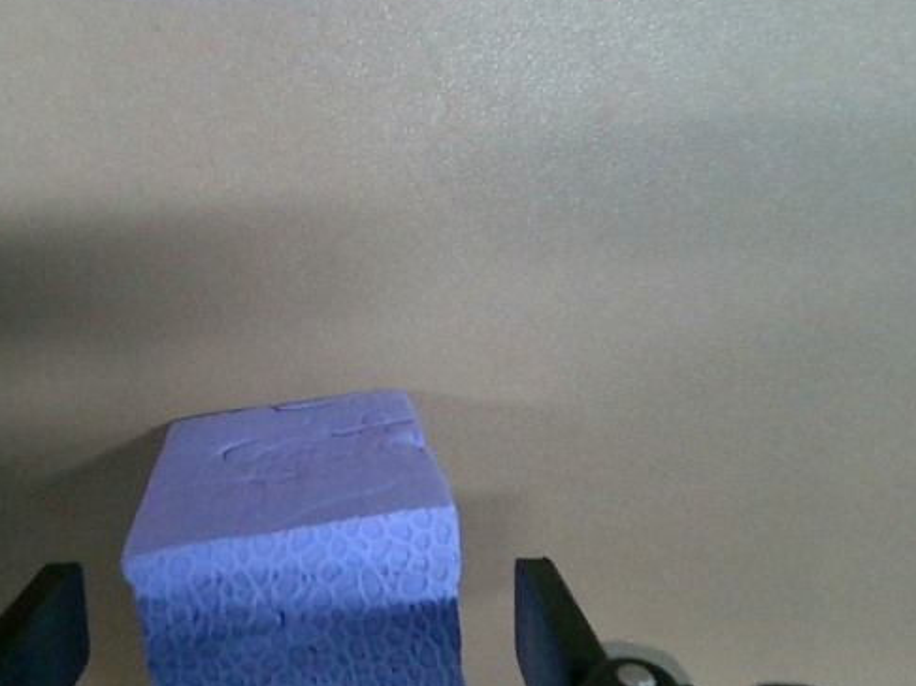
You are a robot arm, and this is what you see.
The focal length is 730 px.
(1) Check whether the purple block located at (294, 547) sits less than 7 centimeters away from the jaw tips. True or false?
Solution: true
